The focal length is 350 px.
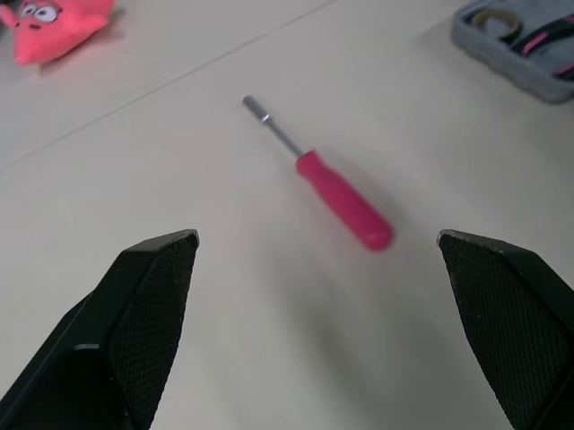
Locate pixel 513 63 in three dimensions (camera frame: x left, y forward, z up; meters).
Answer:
(-0.178, 0.276, 0.119)

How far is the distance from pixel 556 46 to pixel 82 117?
412 millimetres

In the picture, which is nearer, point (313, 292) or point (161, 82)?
point (313, 292)

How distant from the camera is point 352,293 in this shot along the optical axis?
8.28 inches

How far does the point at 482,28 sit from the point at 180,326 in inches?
13.73

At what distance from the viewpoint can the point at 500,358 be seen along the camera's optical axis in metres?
0.07

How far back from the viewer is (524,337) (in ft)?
0.22

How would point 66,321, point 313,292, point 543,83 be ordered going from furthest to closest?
point 543,83 > point 313,292 > point 66,321

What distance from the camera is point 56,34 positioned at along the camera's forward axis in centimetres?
34.6

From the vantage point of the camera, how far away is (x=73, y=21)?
34.7 cm

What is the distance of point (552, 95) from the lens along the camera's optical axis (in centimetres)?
26.2

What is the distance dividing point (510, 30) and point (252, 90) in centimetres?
22.4

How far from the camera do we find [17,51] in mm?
351

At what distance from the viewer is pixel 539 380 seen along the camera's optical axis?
62 mm

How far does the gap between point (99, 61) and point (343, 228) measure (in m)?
0.32

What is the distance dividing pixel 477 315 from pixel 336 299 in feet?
0.43

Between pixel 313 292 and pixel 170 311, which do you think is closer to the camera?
pixel 170 311

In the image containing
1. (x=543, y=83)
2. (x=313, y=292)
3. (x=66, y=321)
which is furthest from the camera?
(x=543, y=83)

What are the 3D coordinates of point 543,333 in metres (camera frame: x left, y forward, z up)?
(-0.045, 0.061, -0.021)

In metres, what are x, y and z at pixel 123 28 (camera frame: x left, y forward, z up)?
(0.184, 0.388, 0.207)

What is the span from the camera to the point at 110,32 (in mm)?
387

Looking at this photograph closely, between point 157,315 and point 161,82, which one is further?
point 161,82

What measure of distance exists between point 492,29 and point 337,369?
309 millimetres
